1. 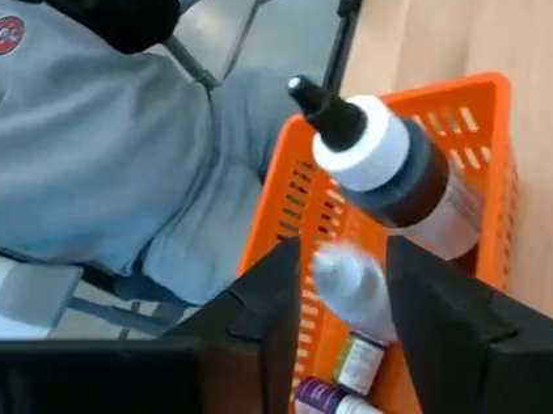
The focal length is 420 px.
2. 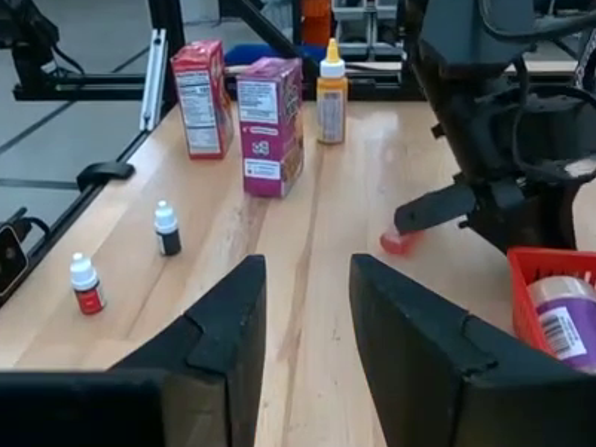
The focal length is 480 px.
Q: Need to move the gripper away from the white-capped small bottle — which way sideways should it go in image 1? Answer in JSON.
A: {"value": "left"}
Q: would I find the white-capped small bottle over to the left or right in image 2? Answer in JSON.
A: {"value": "left"}
